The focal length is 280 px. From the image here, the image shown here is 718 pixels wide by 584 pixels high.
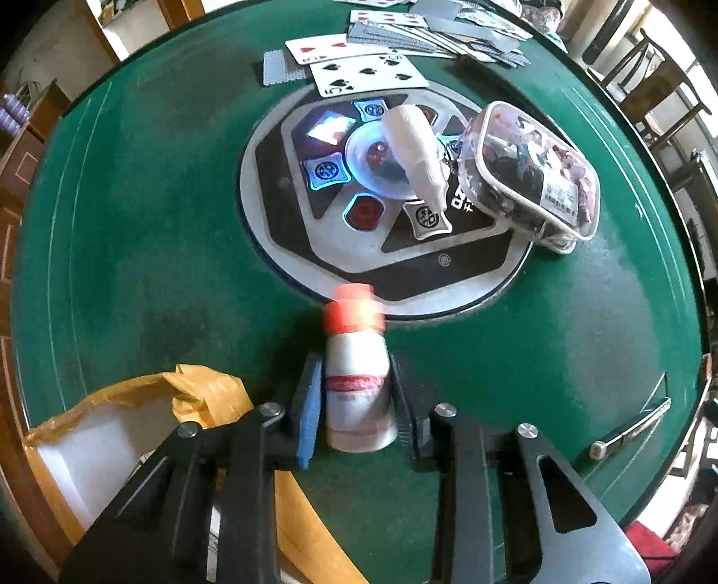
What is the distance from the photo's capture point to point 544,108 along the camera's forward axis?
0.175 m

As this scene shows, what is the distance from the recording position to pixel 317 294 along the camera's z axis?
13.4cm

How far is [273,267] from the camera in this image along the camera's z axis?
5.36 inches

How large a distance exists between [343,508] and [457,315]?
11.9 centimetres

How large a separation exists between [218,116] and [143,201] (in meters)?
0.084

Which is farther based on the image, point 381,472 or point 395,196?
point 395,196

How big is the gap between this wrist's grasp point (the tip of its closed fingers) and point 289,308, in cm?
4.3

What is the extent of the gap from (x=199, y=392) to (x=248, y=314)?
5.2 centimetres

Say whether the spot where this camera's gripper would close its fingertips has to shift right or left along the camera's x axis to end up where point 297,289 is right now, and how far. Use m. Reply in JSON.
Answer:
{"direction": "left", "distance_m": 0.028}

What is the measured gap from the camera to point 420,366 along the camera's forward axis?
129mm

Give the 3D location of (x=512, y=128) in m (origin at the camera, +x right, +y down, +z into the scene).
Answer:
(0.091, -0.096, 0.121)

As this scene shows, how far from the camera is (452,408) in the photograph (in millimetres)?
78

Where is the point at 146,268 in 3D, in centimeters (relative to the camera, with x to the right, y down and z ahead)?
(-12.8, -1.5, 13.3)

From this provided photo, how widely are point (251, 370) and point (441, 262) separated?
0.363ft

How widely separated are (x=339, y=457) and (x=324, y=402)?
3.7 cm

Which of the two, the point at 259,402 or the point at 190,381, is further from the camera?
the point at 259,402

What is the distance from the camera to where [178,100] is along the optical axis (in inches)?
6.40

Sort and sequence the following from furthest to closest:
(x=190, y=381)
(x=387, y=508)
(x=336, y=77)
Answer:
(x=336, y=77), (x=387, y=508), (x=190, y=381)

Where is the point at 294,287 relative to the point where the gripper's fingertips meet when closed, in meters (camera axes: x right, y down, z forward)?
(-0.030, -0.038, 0.004)

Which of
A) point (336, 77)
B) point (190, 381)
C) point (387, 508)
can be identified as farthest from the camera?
point (336, 77)

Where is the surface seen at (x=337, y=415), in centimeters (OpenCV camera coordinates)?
(-0.7, 4.7, 10.0)

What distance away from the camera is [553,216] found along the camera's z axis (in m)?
0.120

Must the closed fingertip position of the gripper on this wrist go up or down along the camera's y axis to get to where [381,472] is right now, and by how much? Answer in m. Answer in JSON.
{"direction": "down", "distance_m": 0.055}

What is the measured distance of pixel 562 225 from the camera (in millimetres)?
120

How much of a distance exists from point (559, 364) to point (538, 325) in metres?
0.031

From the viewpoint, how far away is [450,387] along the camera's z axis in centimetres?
12.7

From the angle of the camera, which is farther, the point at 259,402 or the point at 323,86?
the point at 323,86
